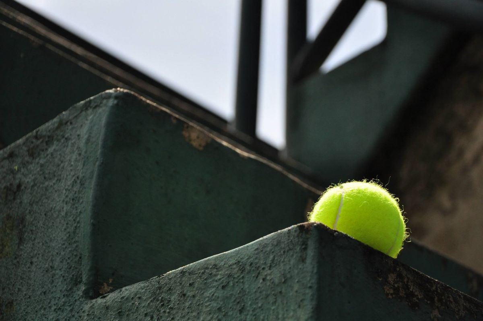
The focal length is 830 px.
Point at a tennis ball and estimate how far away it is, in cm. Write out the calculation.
Pixel: (362, 215)
Opposite edges: (321, 195), (406, 234)
Apparent size = √((406 - 321)² + (234 - 195)²) = 94 px
Physical size ≈ 6.5 cm
Depth = focal length · physical size / apparent size = 830 · 6.5 / 94 = 57.4 cm
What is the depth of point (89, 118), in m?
0.633
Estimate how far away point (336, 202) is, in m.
0.584
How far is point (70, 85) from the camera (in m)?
0.794
